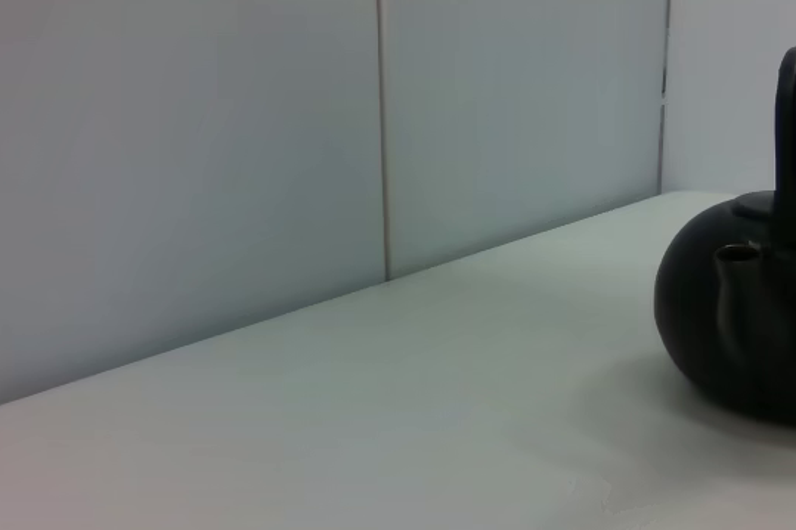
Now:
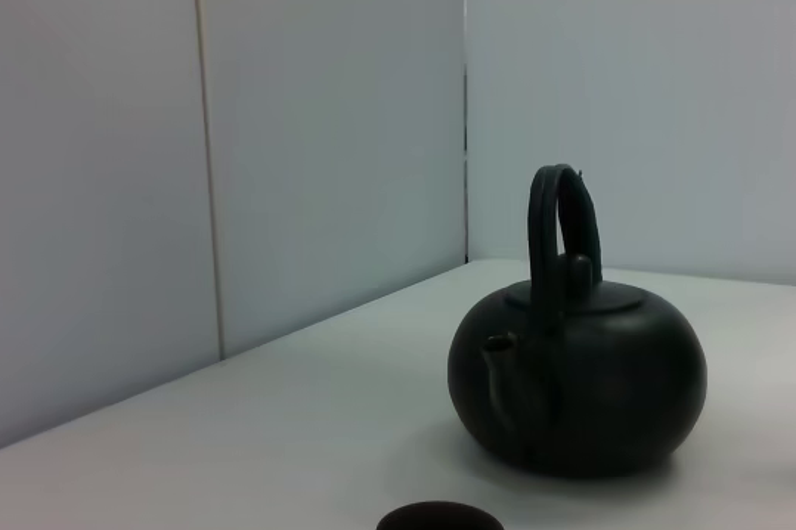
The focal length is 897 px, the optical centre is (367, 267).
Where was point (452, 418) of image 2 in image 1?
[657, 353]
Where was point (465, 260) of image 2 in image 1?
[659, 191]
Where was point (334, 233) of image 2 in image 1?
[513, 151]
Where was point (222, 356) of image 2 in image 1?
[388, 277]
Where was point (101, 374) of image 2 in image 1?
[262, 285]
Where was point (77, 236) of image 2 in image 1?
[240, 136]
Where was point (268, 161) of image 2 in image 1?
[444, 65]
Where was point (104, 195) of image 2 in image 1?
[269, 92]
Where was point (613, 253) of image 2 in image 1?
out of view
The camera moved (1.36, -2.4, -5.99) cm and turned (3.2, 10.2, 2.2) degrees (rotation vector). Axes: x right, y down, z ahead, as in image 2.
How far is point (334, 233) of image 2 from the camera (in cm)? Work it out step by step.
Same point in image 1: (513, 151)
Lens distortion: small
With the camera's turn undone = (513, 151) rotated by (-3.2, -10.2, -2.2) degrees = (348, 200)
Shift in y = 200 - 233 = -33 px
Pixels from centre = 200 - 267 = -67 px
Depth = (focal length * move down - pixels from centre * move ahead) / shift = (897 * (-2.4) - (-67) * (-5.99)) / (-33) = (-2152.8 - 401.33) / (-33) = -2554.13 / (-33) = 77.4 cm
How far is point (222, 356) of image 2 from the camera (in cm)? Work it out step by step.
Same point in image 1: (388, 277)
Lens distortion: small
With the camera's turn undone = (388, 277) rotated by (-3.2, -10.2, -2.2) degrees = (228, 330)
Shift in y = 330 - 356 = -26 px
Pixels from centre = 330 - 267 = 63 px
Depth = (focal length * move down - pixels from centre * move ahead) / shift = (897 * (-2.4) - 63 * (-5.99)) / (-26) = (-2152.8 - (-377.37)) / (-26) = -1775.43 / (-26) = 68.3 cm
